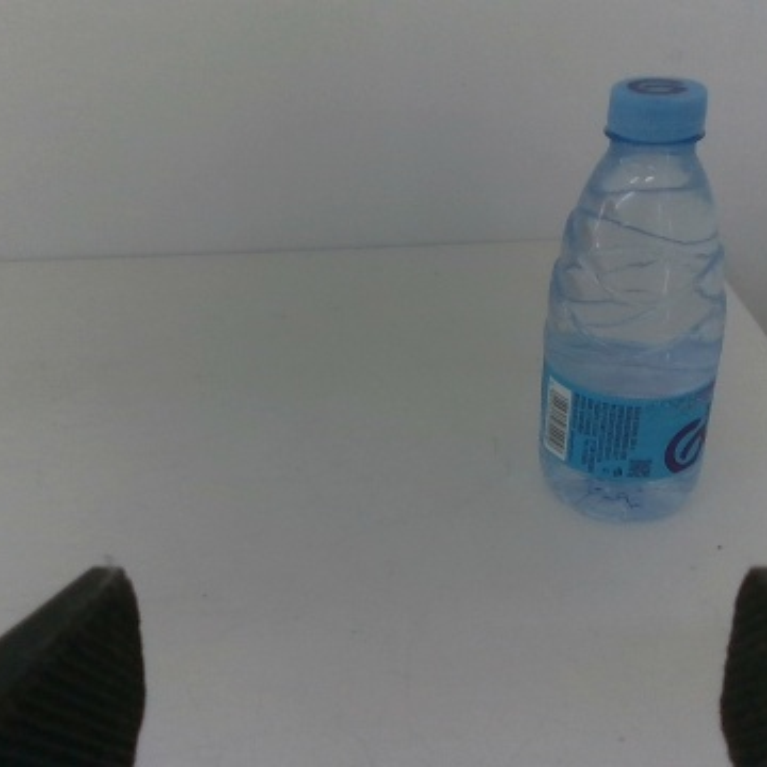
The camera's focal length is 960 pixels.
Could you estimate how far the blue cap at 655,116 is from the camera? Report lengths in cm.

I'd say 31 centimeters.

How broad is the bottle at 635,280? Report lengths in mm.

I'd say 63 millimeters.

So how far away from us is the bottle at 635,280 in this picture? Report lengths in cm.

Roughly 34 centimeters from the viewpoint.

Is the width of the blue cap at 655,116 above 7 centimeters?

no

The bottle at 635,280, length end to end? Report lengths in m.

My estimate is 0.17 meters.

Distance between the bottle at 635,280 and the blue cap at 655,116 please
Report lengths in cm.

Around 6 centimeters.

